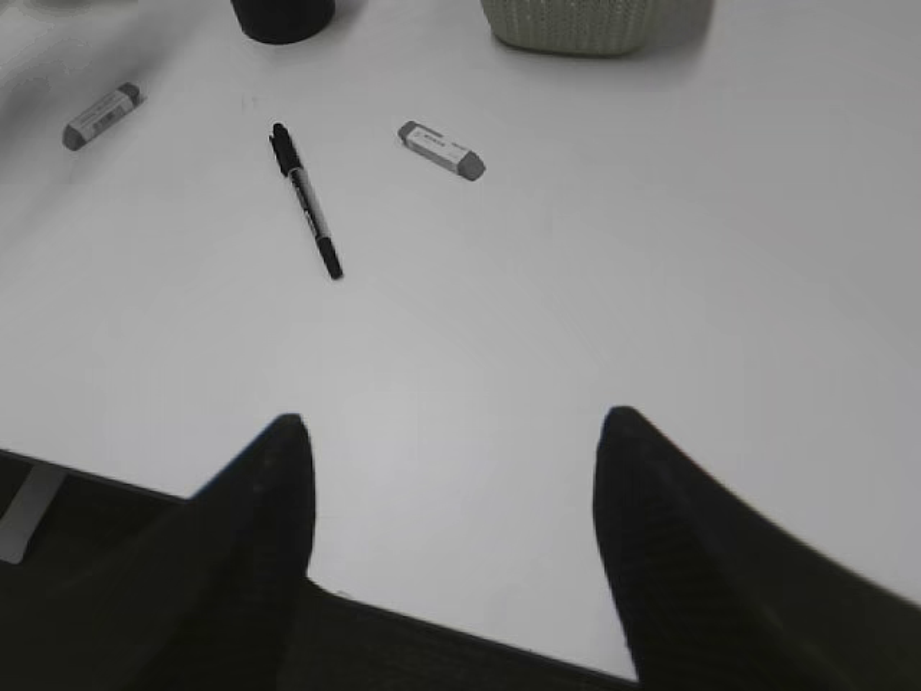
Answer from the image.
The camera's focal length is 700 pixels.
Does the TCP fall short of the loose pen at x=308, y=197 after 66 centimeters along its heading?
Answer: no
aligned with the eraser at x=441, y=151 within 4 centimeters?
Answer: yes
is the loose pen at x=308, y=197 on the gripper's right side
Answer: no
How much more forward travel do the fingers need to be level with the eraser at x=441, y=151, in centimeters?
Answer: 36.6 centimeters
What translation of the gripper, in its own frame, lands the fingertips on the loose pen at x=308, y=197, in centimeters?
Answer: 8.7 centimeters to the left, 4.3 centimeters down and 34.4 centimeters forward
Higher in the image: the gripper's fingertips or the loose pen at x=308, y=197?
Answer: the loose pen at x=308, y=197
